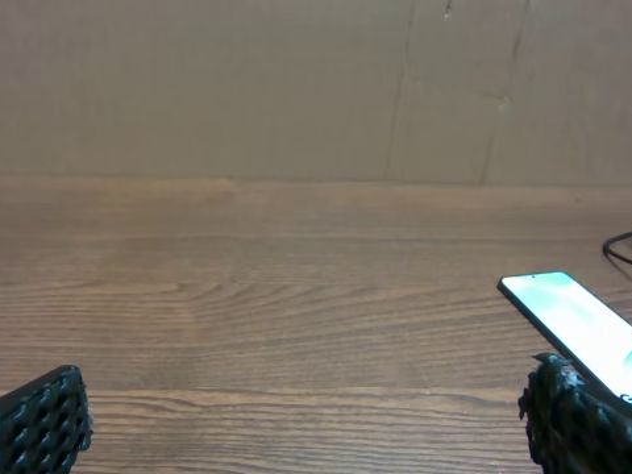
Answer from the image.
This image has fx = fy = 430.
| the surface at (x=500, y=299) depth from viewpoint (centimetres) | 40.5 |
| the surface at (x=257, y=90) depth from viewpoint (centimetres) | 56.2 |
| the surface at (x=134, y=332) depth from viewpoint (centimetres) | 33.7 |
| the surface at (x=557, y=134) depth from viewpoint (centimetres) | 62.3 |
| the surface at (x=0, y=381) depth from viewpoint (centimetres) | 28.6 |
